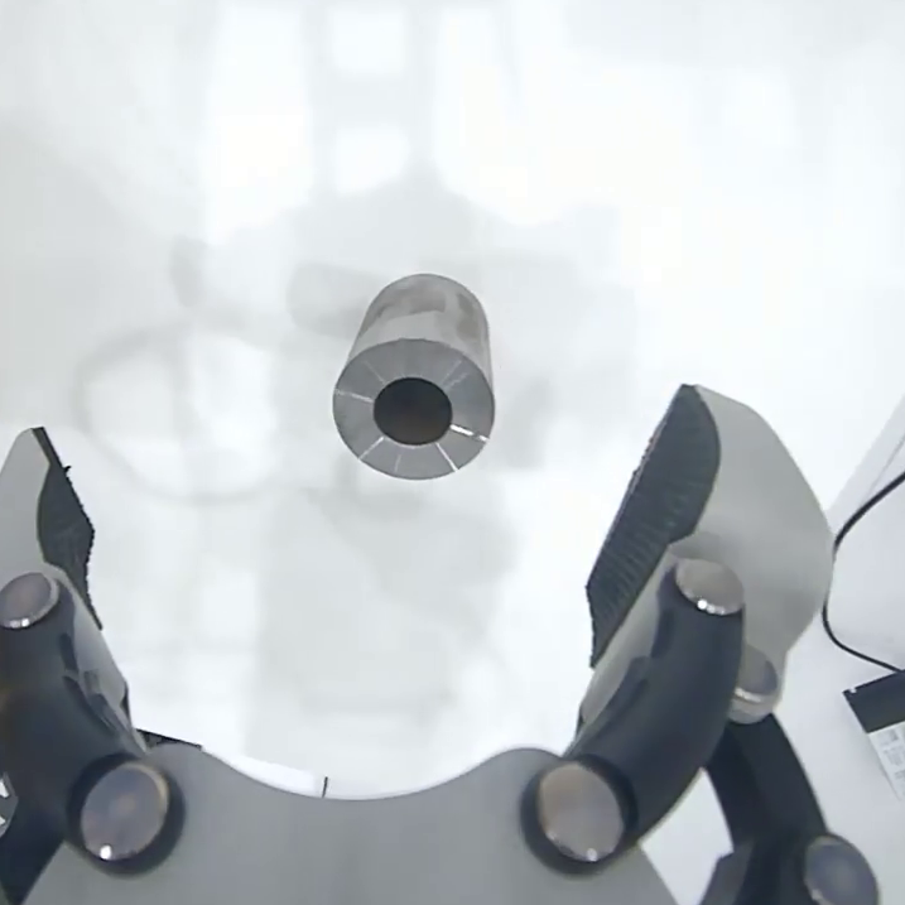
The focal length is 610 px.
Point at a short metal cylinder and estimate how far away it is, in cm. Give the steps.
Pixel: (419, 357)
Edge pixels: (338, 377), (491, 377)
Size in the image = 491 - 338 = 153 px
True size ≈ 3.5 cm
Distance = focal length · true size / size in the image = 610 · 3.5 / 153 = 14.0 cm
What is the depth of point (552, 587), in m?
0.23
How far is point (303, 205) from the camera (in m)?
0.17
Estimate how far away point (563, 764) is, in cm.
6.0
